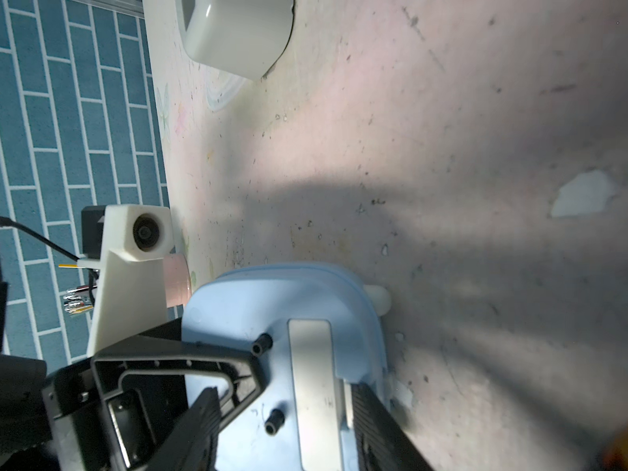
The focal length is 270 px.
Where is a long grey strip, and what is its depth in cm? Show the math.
Location: (313, 389)
Opposite edges: (295, 398), (340, 394)
Size in pixels = sqrt((340 - 295)^2 + (398 - 394)^2) = 45 px
Real size ≈ 1.7 cm
Depth = focal length * real size / size in pixels = 270 * 1.7 / 45 = 10.2 cm
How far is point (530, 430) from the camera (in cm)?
8.0
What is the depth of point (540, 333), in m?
0.08
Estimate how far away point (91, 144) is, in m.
0.52
